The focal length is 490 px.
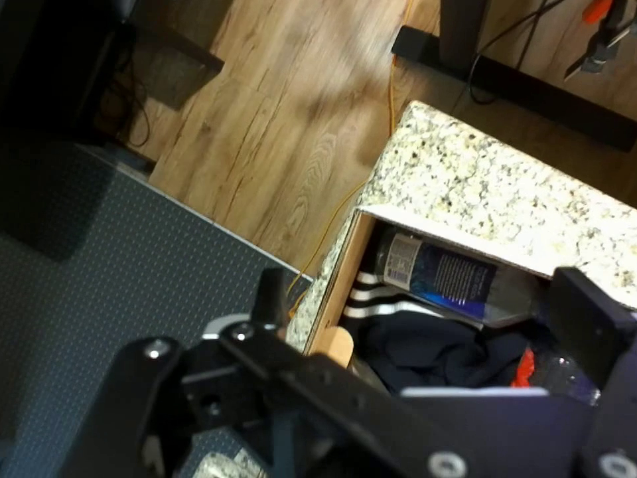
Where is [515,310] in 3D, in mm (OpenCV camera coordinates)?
(163, 59, 399)

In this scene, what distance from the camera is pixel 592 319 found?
0.438ft

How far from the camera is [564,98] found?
1.235 meters

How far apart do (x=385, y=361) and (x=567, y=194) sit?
279 millimetres

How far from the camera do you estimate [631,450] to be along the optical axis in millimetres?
71

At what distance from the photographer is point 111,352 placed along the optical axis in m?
1.661

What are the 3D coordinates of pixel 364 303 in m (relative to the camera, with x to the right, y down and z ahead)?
(0.046, 0.064, 0.488)

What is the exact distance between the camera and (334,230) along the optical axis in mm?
1472

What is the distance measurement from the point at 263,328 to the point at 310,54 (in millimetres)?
1449

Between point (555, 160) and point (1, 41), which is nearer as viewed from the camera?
point (1, 41)

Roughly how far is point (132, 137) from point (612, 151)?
56.44 inches

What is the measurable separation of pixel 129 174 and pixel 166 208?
167 millimetres

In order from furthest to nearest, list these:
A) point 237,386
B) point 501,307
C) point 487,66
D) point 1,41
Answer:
point 487,66 → point 1,41 → point 501,307 → point 237,386

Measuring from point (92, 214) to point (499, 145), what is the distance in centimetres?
143.8

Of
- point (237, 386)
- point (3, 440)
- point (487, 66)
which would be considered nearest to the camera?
point (237, 386)

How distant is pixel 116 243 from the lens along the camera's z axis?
161.9 cm

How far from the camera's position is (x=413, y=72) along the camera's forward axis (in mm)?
1391

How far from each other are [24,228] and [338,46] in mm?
1220

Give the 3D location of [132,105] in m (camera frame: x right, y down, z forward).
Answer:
(-0.603, -0.434, 1.595)

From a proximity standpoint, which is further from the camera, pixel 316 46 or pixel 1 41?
pixel 316 46

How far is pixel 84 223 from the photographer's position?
163.8cm

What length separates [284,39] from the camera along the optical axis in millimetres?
1468

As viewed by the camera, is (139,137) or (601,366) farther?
(139,137)
